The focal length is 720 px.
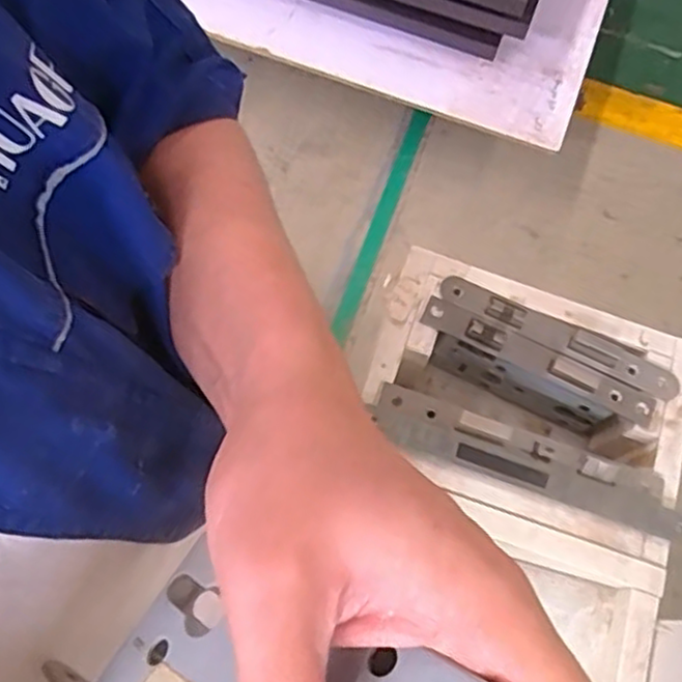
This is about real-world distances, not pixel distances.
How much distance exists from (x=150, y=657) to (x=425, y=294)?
33.0cm

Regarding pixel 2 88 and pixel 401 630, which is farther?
pixel 2 88

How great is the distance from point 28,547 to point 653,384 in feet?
1.36

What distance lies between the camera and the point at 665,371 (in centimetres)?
50.9

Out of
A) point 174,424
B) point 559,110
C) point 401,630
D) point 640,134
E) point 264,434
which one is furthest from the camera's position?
point 640,134

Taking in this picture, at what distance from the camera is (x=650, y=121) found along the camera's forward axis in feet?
7.20

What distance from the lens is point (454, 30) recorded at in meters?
1.89

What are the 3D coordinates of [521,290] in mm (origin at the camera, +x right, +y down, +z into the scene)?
(131, -36, 524)

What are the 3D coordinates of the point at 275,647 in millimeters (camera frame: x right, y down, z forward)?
(-15, 72, 170)

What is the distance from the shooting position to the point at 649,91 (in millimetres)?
2255

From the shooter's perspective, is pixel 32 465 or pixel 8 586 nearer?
pixel 32 465

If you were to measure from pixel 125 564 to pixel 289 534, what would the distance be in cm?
15.5

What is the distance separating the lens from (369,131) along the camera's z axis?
1968 millimetres

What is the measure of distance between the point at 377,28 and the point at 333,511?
1957 mm

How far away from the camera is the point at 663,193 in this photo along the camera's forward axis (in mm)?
2123

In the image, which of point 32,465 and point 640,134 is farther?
point 640,134

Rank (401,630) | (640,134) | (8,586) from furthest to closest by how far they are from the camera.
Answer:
(640,134) > (8,586) > (401,630)

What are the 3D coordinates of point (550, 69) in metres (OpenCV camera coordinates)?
(0.561, -0.725, 1.934)

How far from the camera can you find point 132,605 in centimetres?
31.2

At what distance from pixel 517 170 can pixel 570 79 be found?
28.2 cm

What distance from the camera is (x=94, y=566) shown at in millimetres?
292

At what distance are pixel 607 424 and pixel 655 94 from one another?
2.07 metres

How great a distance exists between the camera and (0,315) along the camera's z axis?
216 mm
